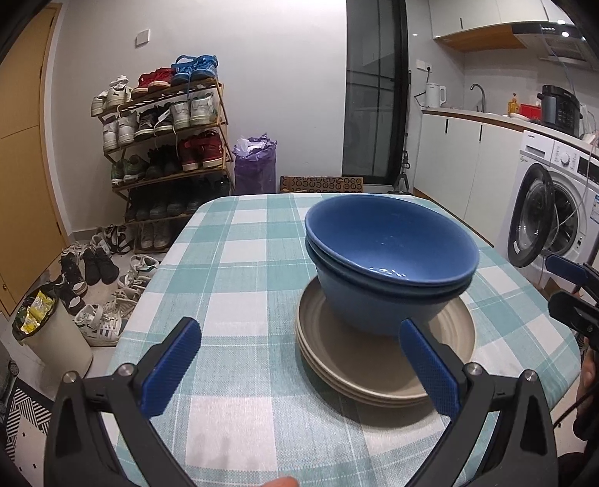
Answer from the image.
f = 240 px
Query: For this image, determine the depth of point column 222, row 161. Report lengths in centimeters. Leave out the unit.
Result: 103.7
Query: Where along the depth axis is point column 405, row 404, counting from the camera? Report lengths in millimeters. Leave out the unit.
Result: 141
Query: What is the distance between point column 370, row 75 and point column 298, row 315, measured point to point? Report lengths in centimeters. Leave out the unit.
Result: 213.8
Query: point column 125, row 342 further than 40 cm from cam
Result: nope
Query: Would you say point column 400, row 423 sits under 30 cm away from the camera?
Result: yep
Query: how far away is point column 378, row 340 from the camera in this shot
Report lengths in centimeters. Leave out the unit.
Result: 22.4
